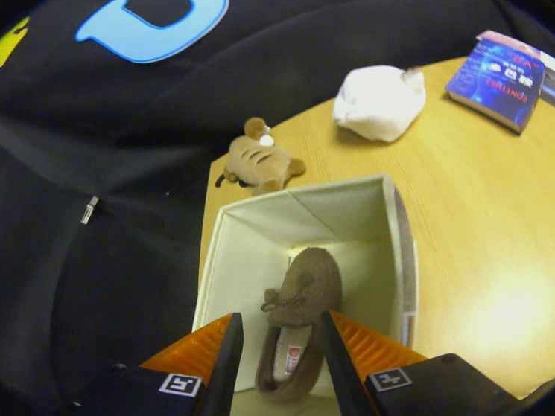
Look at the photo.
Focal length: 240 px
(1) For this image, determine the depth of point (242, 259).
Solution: Estimated at 29.3 cm.
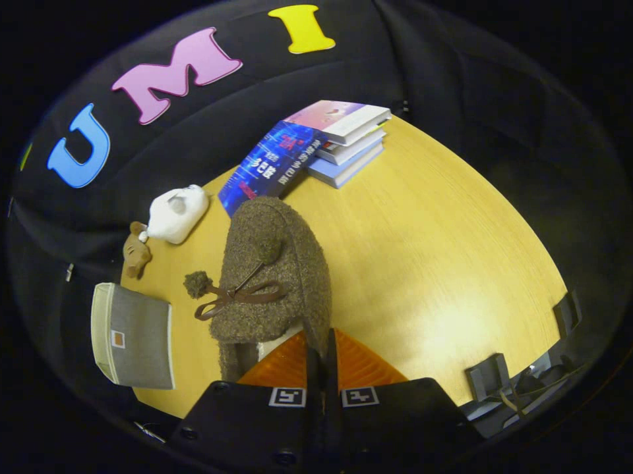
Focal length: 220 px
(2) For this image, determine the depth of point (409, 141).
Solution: Estimated at 41.6 cm.
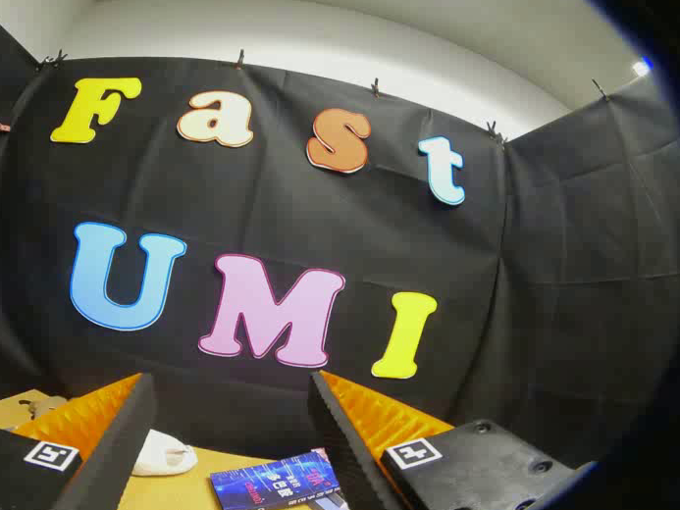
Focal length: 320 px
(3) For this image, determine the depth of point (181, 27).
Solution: Estimated at 94.3 cm.
